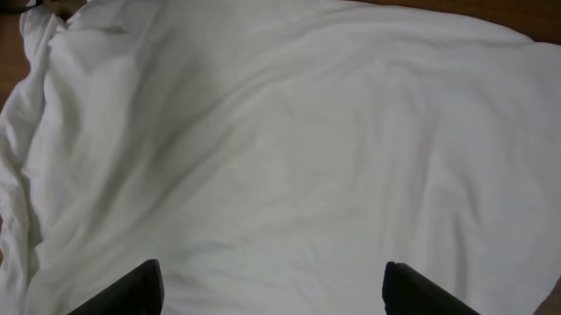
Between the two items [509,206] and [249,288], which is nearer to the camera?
[509,206]

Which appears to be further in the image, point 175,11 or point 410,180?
point 175,11

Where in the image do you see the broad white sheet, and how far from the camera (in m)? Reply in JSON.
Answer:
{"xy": [294, 147], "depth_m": 0.345}

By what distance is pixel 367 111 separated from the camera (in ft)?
1.080

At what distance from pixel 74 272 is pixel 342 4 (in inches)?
17.30

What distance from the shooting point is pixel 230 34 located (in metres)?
0.371

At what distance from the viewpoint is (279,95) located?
352 millimetres

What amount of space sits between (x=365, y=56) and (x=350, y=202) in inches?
5.75

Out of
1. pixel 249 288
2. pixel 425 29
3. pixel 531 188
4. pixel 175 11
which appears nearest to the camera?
pixel 531 188

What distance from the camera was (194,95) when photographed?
1.236 feet

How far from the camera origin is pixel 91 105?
413 mm

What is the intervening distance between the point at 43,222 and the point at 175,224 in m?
0.188

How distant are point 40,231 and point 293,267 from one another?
33.3 centimetres

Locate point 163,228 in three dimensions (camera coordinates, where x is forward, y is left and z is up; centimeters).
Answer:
(37.7, 13.2, -8.0)

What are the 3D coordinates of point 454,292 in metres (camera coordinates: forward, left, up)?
(0.302, -0.159, -0.124)

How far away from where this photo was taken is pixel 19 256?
0.422 m

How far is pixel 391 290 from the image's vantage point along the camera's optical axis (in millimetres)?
91

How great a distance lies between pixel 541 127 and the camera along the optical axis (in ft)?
0.955
